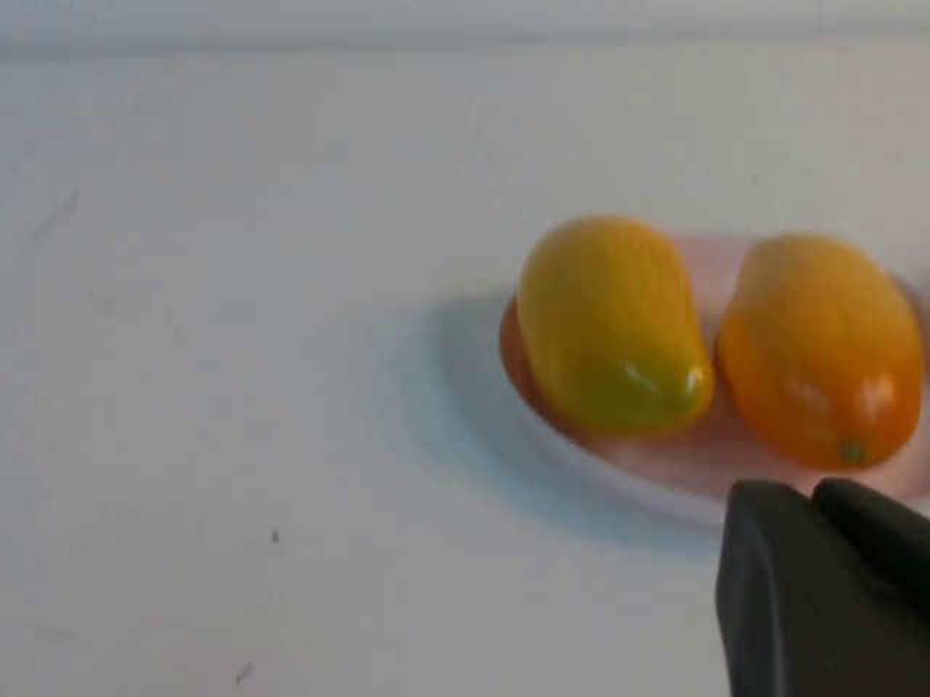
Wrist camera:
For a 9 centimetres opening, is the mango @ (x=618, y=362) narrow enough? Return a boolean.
true
